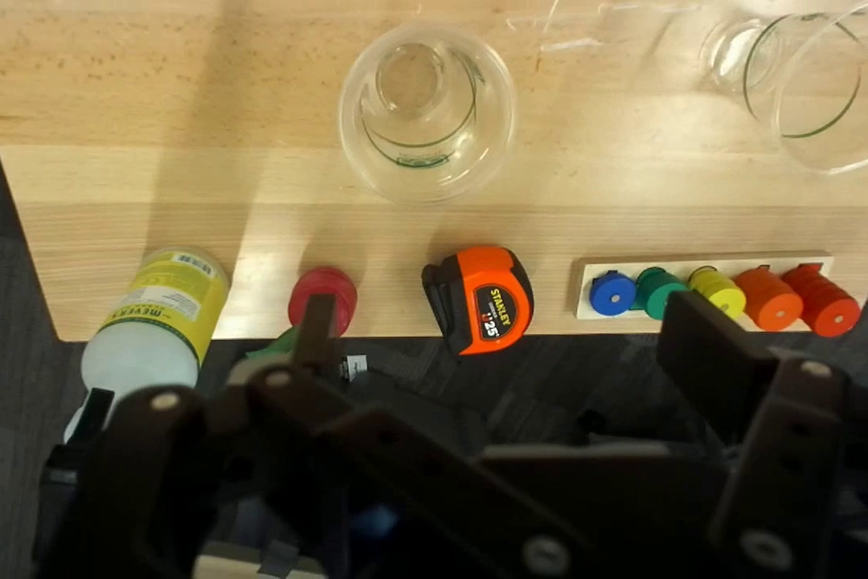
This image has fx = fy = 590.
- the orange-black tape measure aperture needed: 77 mm
